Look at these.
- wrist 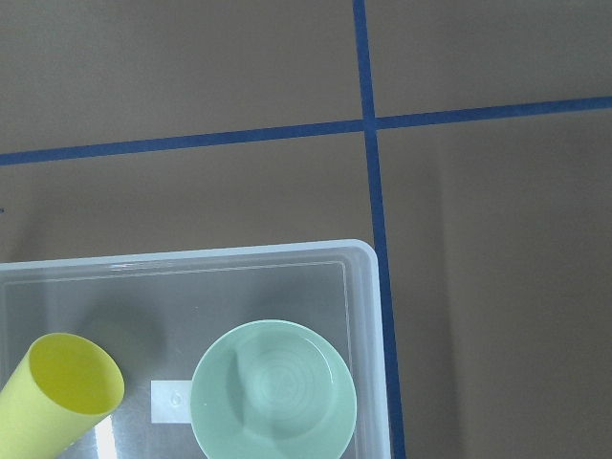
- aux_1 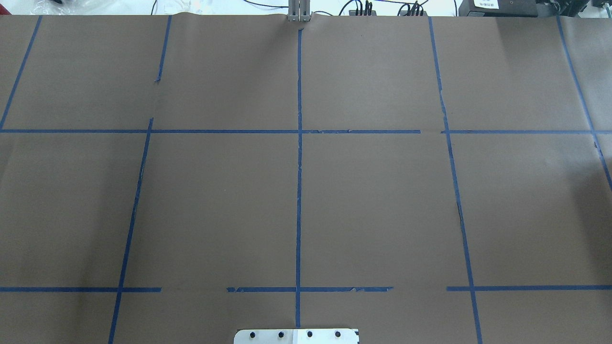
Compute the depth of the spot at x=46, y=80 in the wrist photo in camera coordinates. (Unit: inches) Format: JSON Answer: {"result_in": 14.8}
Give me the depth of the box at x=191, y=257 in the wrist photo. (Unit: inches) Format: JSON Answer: {"result_in": 10.7}
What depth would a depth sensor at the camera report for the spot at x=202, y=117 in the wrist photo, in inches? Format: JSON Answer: {"result_in": 14.6}
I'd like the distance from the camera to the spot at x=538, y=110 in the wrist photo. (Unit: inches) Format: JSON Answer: {"result_in": 14.1}
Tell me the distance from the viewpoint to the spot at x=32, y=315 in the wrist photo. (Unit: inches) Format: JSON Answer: {"result_in": 14.5}
